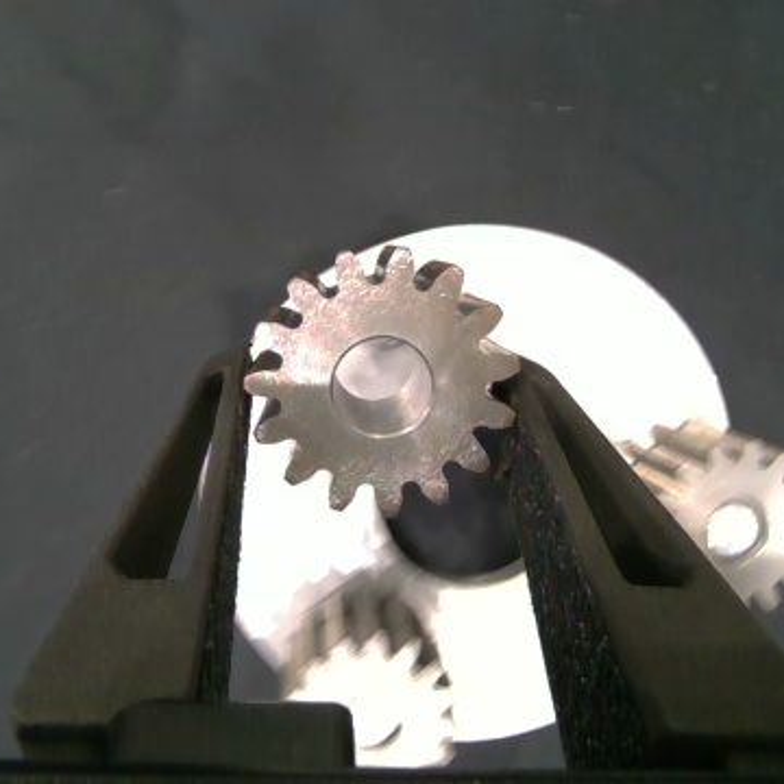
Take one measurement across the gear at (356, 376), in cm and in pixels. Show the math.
Actual size ≈ 3.7 cm
Edges: (253, 364), (491, 392)
Apparent size = sqrt((491 - 253)^2 + (392 - 364)^2) = 240 px
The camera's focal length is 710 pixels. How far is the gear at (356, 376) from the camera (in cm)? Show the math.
Distance from the camera = focal length * actual size / apparent size = 710 * 3.7 / 240 = 10.9 cm
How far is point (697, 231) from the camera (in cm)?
18.5
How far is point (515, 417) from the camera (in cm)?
10.8
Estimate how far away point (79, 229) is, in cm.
18.0
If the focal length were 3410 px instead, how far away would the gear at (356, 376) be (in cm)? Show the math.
Distance from the camera = focal length * actual size / apparent size = 3410 * 3.7 / 240 = 52.6 cm
